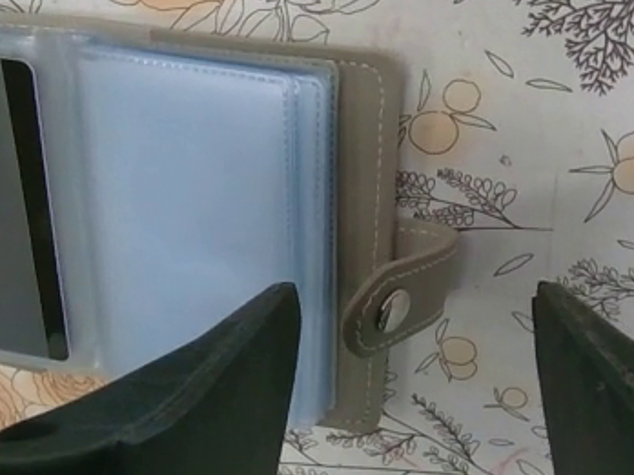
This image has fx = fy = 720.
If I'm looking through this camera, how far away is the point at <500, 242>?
About 17.2cm
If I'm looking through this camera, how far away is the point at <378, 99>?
About 16.5cm
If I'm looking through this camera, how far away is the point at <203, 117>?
About 16.5cm
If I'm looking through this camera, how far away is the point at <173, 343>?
About 19.5cm
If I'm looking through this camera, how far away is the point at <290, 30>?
About 16.5cm
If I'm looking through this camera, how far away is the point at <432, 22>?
About 15.5cm
